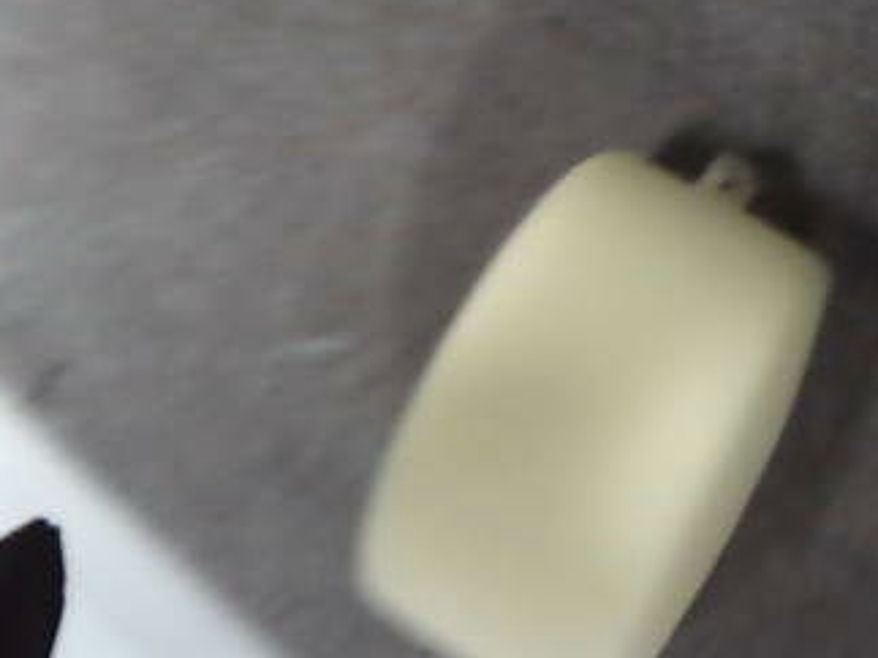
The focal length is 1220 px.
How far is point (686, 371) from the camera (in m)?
0.125
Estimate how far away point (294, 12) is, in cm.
18.1
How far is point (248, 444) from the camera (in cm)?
18.5
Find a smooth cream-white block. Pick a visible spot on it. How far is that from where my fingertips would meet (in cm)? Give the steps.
Where the fingertips would meet: at (488, 557), depth ≈ 12.3 cm
Smooth cream-white block: at (599, 409), depth ≈ 12.5 cm
Ahead = object depth - fingertip depth = 12.5 - 12.3 = 0.2 cm
Right of the fingertips ≈ 1.1 cm
Down from the fingertips ≈ -1.5 cm
Distance = sqrt(ahead^2 + right^2 + down^2) = sqrt(0.2^2 + 1.1^2 + (-1.5)^2) = 1.9 cm
